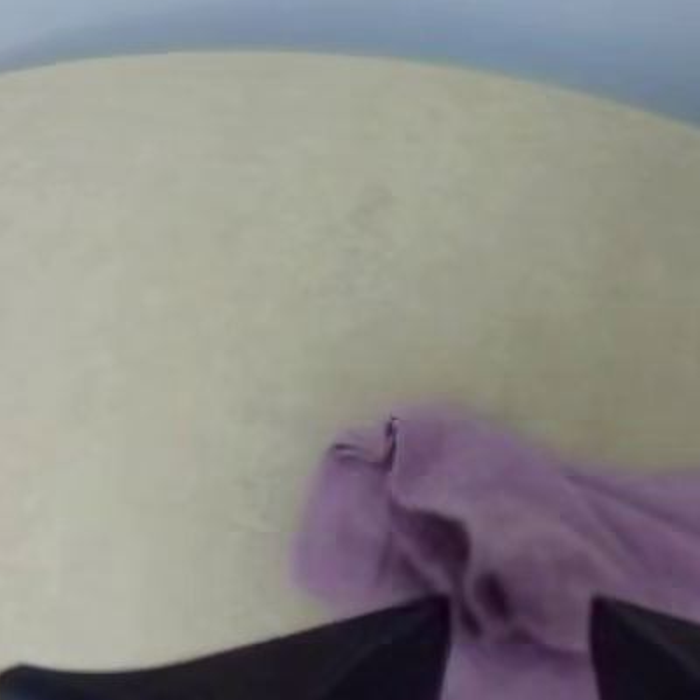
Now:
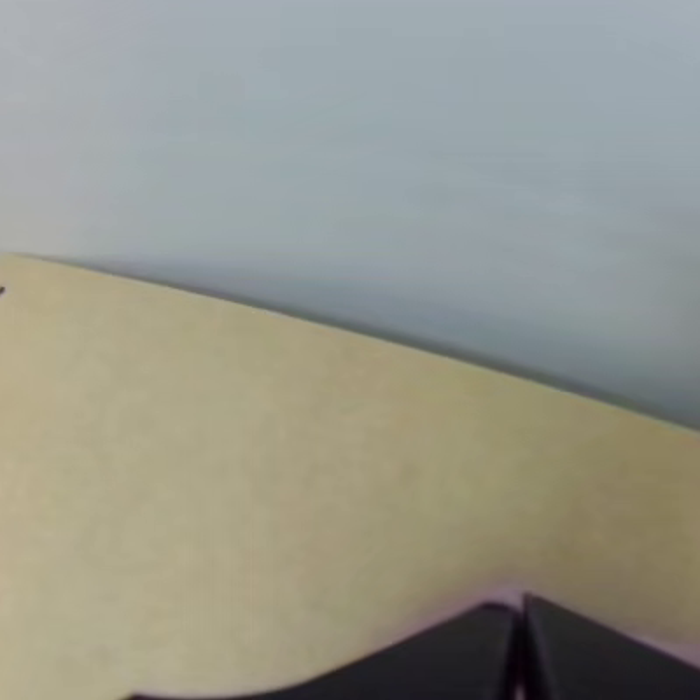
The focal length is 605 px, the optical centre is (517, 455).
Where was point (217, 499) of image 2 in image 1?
[100, 294]
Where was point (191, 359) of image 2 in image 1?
[66, 134]
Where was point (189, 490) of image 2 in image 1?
[63, 293]
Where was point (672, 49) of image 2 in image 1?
out of view
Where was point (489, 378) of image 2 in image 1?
[473, 83]
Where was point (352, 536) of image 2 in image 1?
[296, 302]
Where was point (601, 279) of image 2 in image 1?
out of view
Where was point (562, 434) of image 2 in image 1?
[585, 144]
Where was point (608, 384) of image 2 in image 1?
[629, 98]
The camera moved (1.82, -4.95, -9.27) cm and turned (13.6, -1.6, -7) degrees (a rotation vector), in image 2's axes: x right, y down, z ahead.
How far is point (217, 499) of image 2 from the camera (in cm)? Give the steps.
Same point in image 1: (100, 294)
Lens distortion: too large to triangulate
Depth by eye ≈ 26.0 cm
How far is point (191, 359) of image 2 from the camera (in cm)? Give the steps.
Same point in image 1: (66, 134)
Lens distortion: too large to triangulate
Depth by eye ≈ 27.8 cm
